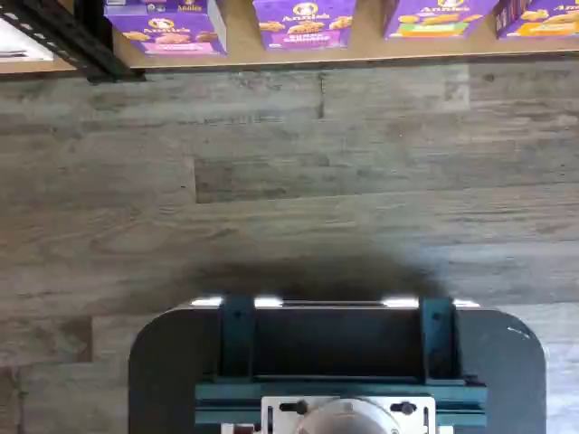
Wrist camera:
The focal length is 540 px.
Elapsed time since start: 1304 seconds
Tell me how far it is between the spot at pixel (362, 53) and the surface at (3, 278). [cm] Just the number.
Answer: 75.7
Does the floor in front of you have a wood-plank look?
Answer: Yes, it does.
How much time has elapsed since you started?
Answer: 1304 seconds have elapsed since the start.
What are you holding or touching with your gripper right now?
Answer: Nothing visible
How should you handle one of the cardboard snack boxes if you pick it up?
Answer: Grip it gently by its sides so the cardboard doesn't get crushed.
